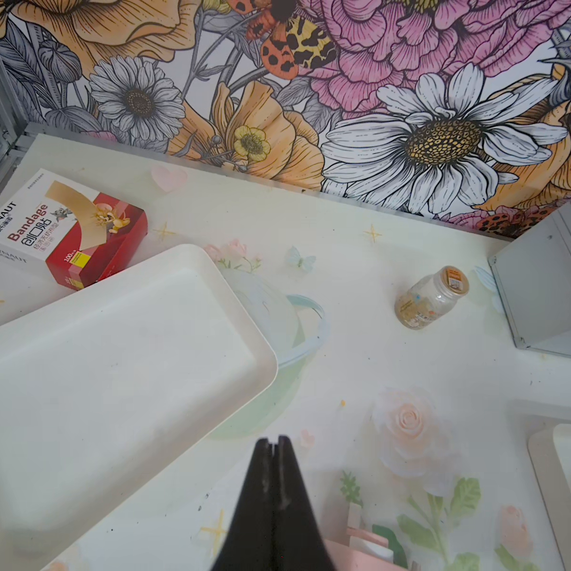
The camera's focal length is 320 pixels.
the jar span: 10.3 cm
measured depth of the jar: 40.4 cm
